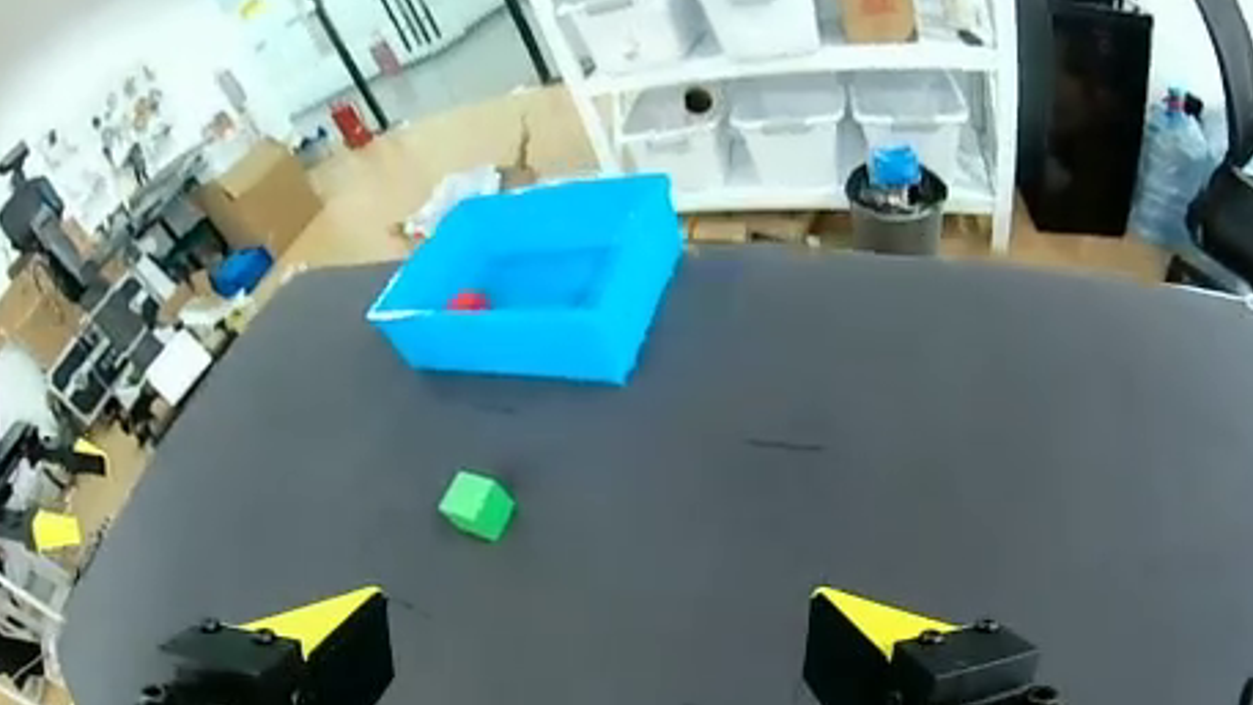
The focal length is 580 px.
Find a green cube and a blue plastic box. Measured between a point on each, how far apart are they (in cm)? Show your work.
Green cube: pixel (475, 503), depth ≈ 34.3 cm
Blue plastic box: pixel (574, 261), depth ≈ 52.0 cm
Offset across the image ≈ 19.3 cm
Depth offset = 52.0 − 34.3 = 17.7 cm
Straight-line distance = √(offset across the image² + depth offset²) = √(19.3² + 17.7²) = 26.2 cm
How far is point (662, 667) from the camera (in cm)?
27.4
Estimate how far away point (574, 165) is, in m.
2.336
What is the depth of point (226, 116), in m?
3.406
